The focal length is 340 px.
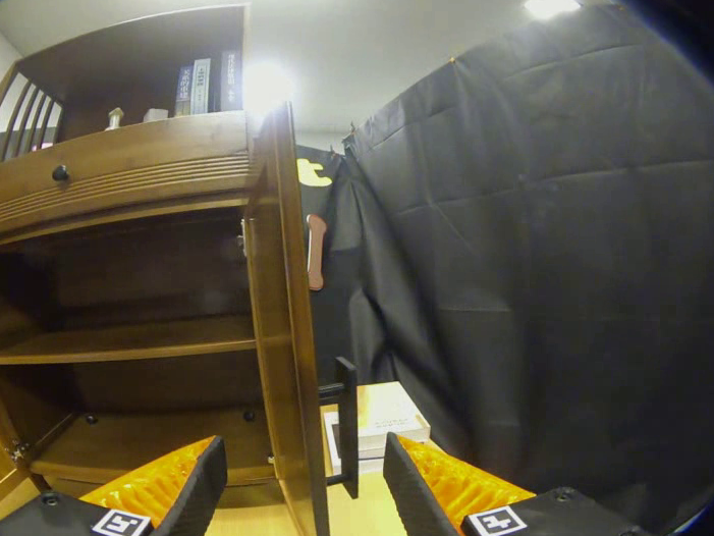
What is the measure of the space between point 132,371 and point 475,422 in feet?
3.036

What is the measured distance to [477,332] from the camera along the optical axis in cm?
85.6

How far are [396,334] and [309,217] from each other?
57.6 cm

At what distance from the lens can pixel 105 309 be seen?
0.470 metres

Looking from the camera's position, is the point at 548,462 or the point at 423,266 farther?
the point at 423,266

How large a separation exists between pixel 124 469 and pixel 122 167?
1.699ft

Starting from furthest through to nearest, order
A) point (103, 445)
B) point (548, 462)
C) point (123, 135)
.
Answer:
point (548, 462) → point (103, 445) → point (123, 135)

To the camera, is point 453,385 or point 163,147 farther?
point 453,385

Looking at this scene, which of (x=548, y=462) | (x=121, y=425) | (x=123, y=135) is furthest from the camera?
(x=548, y=462)

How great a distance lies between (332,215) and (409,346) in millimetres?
654

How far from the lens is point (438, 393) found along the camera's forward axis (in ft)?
3.302

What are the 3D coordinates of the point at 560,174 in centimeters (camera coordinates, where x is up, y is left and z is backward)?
(25.8, -48.4, -62.9)

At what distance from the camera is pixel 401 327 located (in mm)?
1143

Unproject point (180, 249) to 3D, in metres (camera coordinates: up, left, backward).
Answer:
(0.047, 0.318, -0.532)

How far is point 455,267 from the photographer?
3.051 feet

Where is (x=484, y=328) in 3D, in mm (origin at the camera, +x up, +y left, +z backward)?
(-177, -356, -837)

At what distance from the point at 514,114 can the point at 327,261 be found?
869 millimetres

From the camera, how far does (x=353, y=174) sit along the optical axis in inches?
56.23

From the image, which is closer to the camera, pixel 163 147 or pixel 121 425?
pixel 163 147

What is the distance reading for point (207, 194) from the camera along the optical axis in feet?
1.112

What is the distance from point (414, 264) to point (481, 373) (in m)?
0.458

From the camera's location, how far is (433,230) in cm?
100.8

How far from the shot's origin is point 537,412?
0.665 meters
